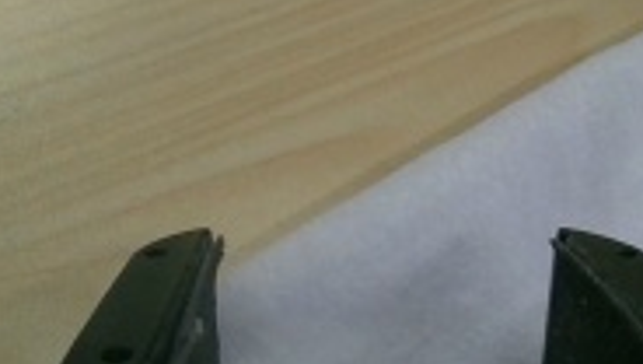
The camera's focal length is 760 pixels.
Input: Estimate depth: pixel (x=543, y=306). (in cm)
Output: 12 cm
Input: Estimate depth: pixel (x=557, y=1). (in cm)
Output: 20 cm
Input: Estimate depth: pixel (x=368, y=264). (in cm)
Output: 11 cm
Input: Estimate depth: pixel (x=340, y=26). (in cm)
Output: 17 cm
Input: Estimate depth: pixel (x=274, y=264). (in cm)
Output: 11 cm
Input: Estimate depth: pixel (x=246, y=232). (in cm)
Output: 13 cm
Input: Tell me the distance from the viewpoint to pixel (x=319, y=92). (in cm)
Output: 16 cm
